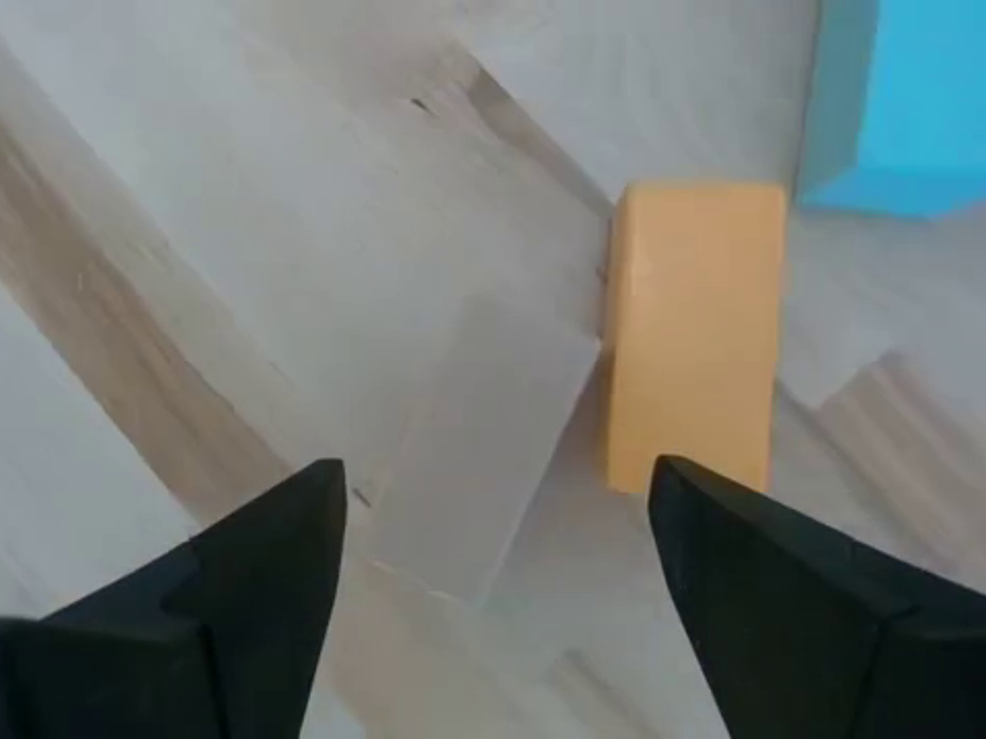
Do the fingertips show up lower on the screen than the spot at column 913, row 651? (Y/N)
N.
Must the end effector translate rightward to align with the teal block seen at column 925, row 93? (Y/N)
Y.
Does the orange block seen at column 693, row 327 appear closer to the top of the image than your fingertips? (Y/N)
Y.
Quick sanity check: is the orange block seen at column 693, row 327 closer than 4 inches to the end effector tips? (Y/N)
Y.
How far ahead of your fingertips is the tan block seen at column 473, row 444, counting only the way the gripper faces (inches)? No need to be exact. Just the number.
1
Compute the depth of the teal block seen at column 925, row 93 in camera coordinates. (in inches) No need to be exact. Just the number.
5
